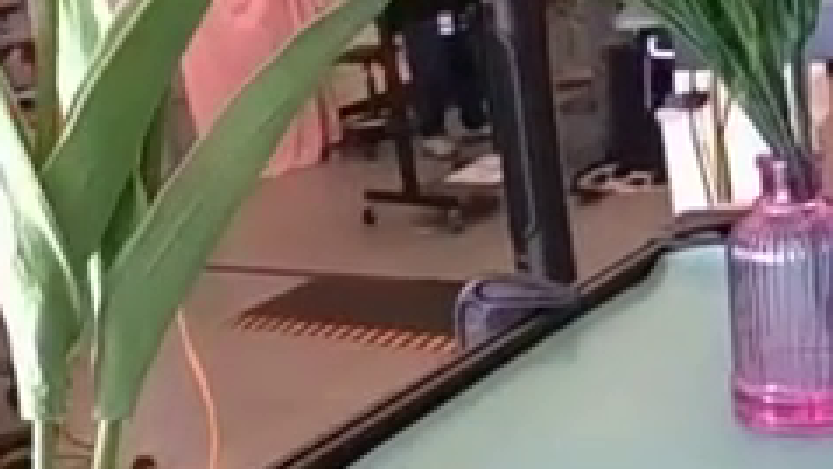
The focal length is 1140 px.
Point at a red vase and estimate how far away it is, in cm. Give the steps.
Position in the image: (806, 390)
Opposite edges: (792, 161), (805, 430)
Apparent size = sqrt((805 - 792)^2 + (430 - 161)^2) = 269 px
Actual size: about 12.4 cm
Distance from the camera = focal length * actual size / apparent size = 1140 * 12.4 / 269 = 52.6 cm
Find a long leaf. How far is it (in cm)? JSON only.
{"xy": [208, 190], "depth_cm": 22.4}
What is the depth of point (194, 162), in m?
0.22
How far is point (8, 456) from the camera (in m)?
3.10
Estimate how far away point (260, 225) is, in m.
5.21
